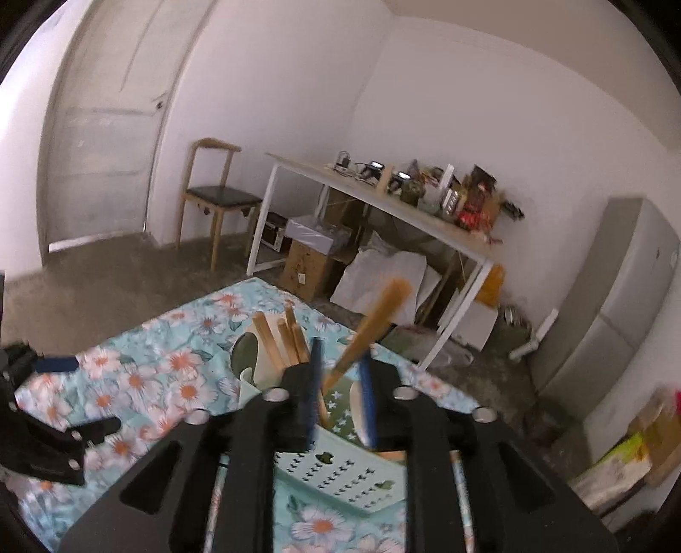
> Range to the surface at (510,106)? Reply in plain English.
The distance between the lens and the surface at (510,106) is 1.49 m.
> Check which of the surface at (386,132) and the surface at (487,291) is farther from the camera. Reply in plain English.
Of the pair the surface at (386,132) and the surface at (487,291), the one farther out is the surface at (386,132).
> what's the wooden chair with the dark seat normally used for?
It's used for sitting on.
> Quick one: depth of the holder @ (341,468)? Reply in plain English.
The distance between the lens and the holder @ (341,468) is 0.19 m.
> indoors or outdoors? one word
Indoors
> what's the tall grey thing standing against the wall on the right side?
It looks like a two-door refrigerator.
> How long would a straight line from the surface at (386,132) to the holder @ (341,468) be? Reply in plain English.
The holder @ (341,468) lies at a distance from the surface at (386,132) of about 2.53 m.
